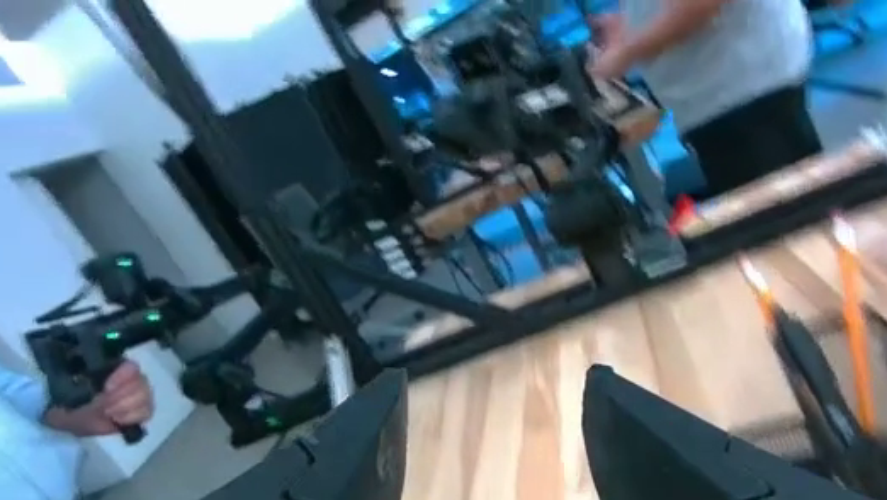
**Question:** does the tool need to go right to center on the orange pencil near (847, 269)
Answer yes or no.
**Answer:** yes

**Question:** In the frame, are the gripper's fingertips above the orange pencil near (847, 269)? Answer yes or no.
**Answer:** no

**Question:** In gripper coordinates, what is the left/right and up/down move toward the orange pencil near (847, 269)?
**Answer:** right 21.2 cm, then down 3.4 cm

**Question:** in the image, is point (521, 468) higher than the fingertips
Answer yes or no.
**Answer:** no

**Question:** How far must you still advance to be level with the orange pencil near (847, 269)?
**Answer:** 20.1 cm

